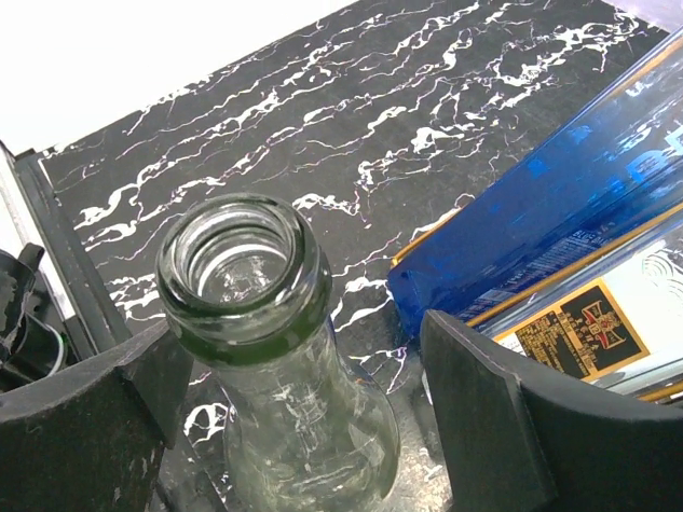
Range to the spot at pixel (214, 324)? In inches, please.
I'd say 3.0 in.
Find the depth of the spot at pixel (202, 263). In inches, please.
Approximately 3.3 in.
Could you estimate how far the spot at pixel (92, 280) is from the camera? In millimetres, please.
Roughly 426 mm from the viewpoint.
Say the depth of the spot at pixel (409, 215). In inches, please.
The camera is 17.9 in from the spot at pixel (409, 215).
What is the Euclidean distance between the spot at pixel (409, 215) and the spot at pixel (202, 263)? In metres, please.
approx 0.384 m
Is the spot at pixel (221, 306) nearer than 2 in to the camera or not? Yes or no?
No.
